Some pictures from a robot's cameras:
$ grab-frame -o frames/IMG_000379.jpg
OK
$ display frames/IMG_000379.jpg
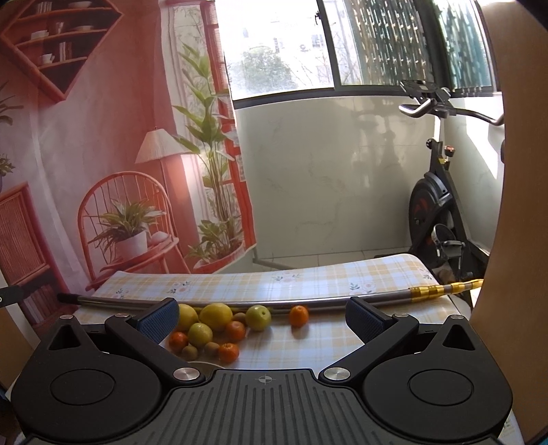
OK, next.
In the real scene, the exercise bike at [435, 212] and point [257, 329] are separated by 984 millimeters, point to point.
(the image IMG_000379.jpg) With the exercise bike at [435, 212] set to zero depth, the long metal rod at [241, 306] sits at -468 millimeters.
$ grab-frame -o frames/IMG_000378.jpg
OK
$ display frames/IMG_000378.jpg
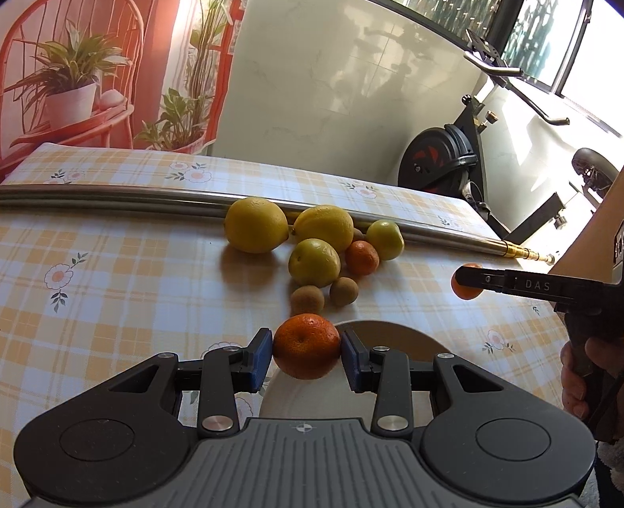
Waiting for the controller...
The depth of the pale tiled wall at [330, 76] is 1201 millimeters.
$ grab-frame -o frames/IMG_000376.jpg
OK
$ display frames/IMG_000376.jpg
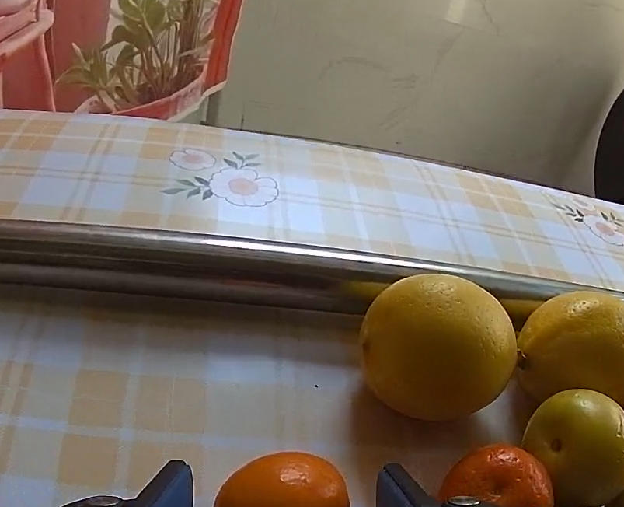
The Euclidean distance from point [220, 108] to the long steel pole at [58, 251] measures 1115 millimeters.
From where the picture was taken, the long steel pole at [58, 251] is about 218 millimeters away.
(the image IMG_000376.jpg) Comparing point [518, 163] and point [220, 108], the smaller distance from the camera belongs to point [220, 108].
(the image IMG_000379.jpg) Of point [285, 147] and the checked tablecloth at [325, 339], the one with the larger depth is point [285, 147].
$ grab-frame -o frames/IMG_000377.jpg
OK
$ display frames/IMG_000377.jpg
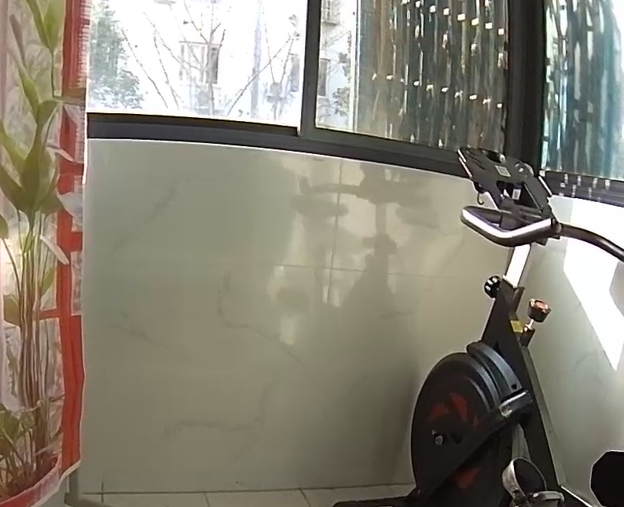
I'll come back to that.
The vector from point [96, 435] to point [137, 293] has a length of 402 millimeters.
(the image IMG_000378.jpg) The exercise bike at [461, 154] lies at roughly 1080 millimeters from the camera.
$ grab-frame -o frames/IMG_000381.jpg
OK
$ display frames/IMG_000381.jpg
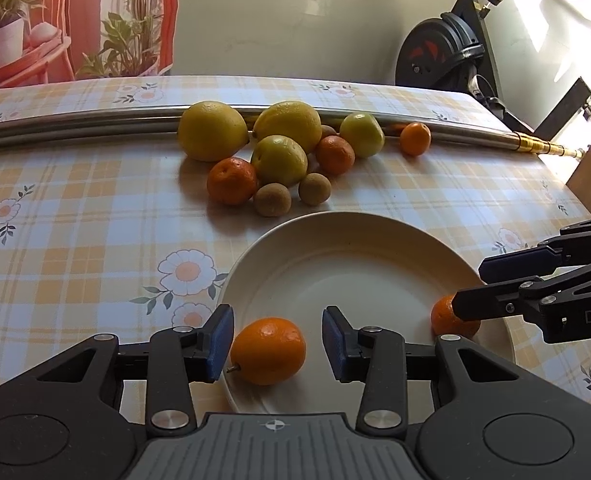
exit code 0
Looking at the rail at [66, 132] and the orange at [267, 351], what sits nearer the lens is the orange.
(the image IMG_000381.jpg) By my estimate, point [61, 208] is 246 millimeters from the camera.
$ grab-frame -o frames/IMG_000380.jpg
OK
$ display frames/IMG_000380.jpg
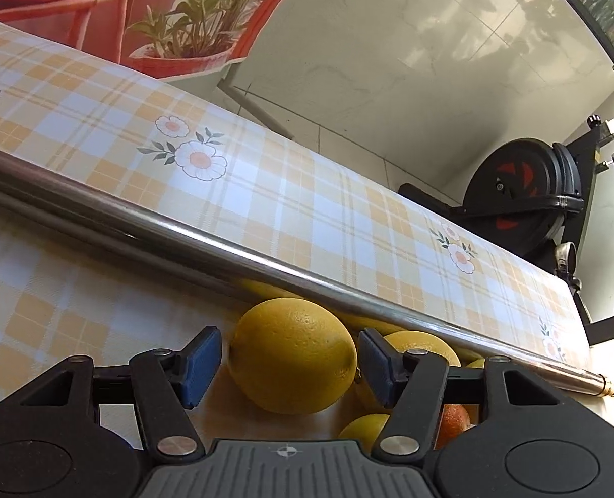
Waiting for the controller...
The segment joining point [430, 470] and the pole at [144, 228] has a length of 161 millimeters.
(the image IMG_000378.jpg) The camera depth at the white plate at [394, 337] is 242 millimeters.
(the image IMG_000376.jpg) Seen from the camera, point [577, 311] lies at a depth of 218 millimeters.
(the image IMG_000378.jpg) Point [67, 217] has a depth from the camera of 243 millimeters.
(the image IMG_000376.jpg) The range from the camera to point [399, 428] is 213 millimeters.
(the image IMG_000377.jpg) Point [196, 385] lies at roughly 1518 millimeters from the camera.
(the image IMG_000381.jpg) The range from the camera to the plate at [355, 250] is 266 millimeters.
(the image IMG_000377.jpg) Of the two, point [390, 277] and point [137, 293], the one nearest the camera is point [137, 293].
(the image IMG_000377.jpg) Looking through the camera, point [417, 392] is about 1769 millimeters away.
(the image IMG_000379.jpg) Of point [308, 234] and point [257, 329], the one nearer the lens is point [257, 329].
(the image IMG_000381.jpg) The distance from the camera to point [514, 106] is 1103 millimeters.
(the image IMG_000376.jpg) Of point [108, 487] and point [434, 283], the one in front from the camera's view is point [108, 487].
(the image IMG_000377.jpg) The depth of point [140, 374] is 1455 millimeters.
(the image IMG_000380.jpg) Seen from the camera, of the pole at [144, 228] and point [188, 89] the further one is point [188, 89].
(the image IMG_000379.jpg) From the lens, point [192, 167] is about 1077 millimeters away.
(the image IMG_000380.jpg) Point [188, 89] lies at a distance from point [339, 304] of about 860 millimeters.
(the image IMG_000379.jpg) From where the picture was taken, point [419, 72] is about 1188 millimeters away.
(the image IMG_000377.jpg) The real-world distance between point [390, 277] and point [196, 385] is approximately 630 millimeters.
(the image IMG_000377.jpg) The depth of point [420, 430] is 1599 millimeters.
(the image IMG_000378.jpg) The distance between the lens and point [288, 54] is 1086 millimeters.
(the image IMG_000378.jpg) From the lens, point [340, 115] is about 1352 millimeters away.
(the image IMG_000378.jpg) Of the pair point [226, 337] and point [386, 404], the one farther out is point [226, 337].
